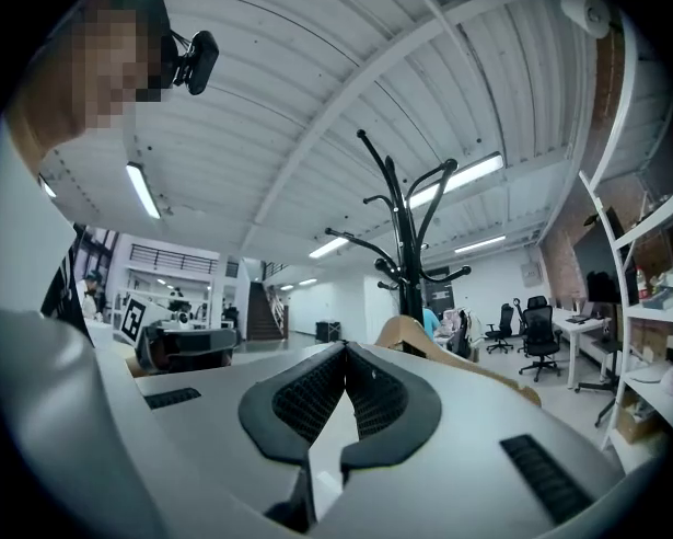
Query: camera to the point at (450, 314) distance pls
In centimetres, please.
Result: 299.0 centimetres.
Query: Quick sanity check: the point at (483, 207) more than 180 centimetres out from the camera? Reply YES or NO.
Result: YES.
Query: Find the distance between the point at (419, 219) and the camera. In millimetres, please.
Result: 2481 millimetres.
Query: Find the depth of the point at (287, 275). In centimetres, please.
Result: 545.7 centimetres.
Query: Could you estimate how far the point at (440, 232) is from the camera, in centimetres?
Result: 337.5 centimetres.
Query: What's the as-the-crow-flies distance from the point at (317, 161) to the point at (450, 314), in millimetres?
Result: 3658 millimetres.
